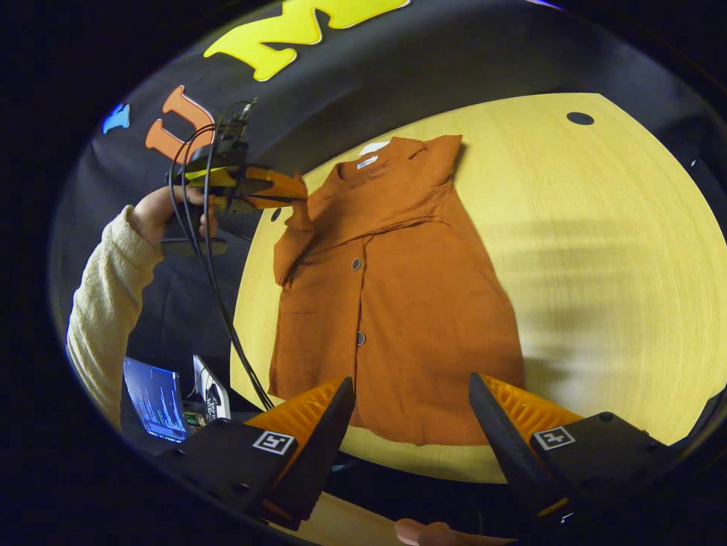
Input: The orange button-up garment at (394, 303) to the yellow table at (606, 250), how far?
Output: 29.3 centimetres
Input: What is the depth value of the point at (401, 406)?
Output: 26.9 centimetres
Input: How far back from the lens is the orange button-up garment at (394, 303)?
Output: 33.7 centimetres
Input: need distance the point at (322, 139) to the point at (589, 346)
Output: 73.0 centimetres
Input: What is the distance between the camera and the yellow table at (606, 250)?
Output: 16.8 centimetres
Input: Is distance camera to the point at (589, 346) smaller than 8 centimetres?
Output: No
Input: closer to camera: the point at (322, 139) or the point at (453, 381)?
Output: The point at (453, 381)
